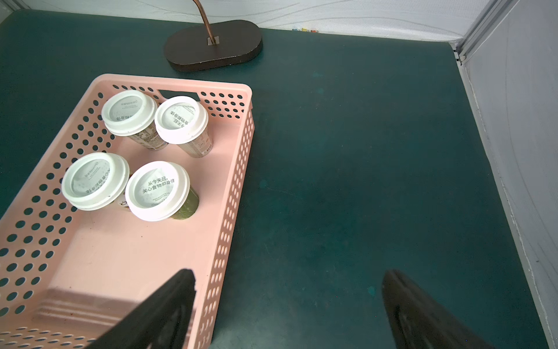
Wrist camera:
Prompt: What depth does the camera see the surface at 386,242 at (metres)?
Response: The range from the camera to the surface at 386,242 is 0.29 metres.

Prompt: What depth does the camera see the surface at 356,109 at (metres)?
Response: The range from the camera to the surface at 356,109 is 0.39 metres.

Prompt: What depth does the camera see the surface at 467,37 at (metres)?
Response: The range from the camera to the surface at 467,37 is 0.45 metres.

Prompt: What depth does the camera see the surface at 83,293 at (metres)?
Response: The range from the camera to the surface at 83,293 is 0.26 metres.

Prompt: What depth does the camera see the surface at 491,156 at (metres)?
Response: The range from the camera to the surface at 491,156 is 0.35 metres.

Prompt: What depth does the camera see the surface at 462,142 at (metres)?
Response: The range from the camera to the surface at 462,142 is 0.36 metres.

